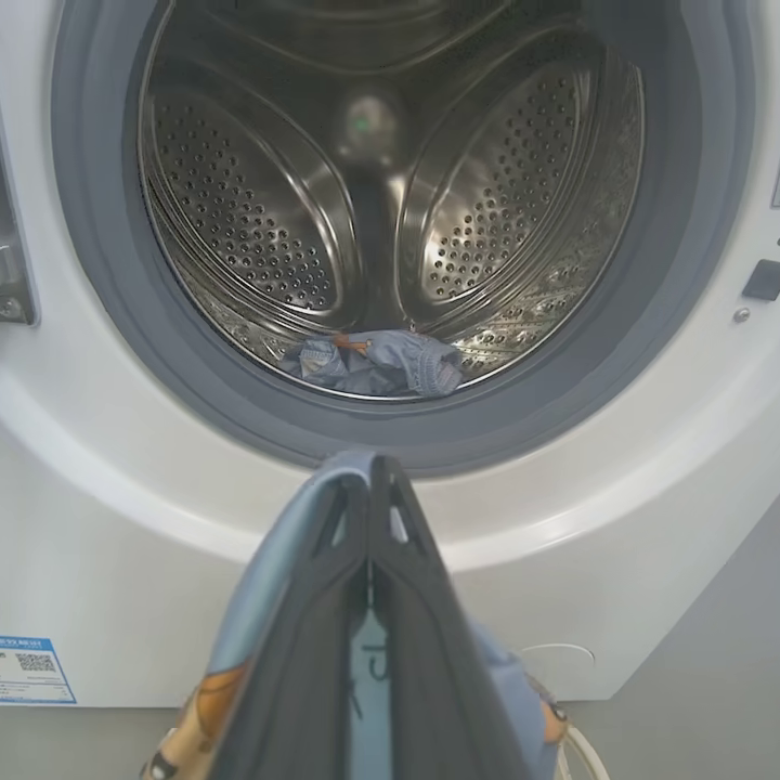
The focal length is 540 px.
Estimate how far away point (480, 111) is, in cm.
57.0
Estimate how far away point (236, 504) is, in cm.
34.8
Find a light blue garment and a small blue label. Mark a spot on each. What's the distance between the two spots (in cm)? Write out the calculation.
Light blue garment: at (410, 364), depth ≈ 39.7 cm
Small blue label: at (15, 662), depth ≈ 38.3 cm
Gap across the image ≈ 36.4 cm
Depth gap = 39.7 − 38.3 = 1.4 cm
Straight-line distance = √(gap across the image² + depth gap²) = √(36.4² + 1.4²) = 36.4 cm
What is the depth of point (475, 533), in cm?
38.3
